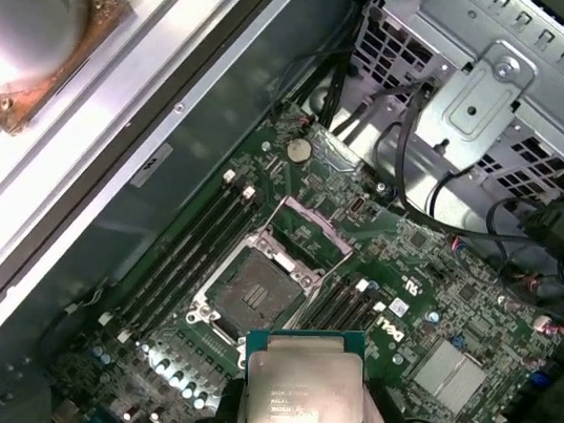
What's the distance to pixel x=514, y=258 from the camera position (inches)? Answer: 13.3 inches
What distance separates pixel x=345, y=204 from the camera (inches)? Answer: 13.6 inches
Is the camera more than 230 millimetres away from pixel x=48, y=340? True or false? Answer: true
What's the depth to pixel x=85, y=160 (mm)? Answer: 368 millimetres
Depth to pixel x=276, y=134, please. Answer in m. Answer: 0.352 metres
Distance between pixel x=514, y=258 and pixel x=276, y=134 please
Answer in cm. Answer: 22.0 centimetres
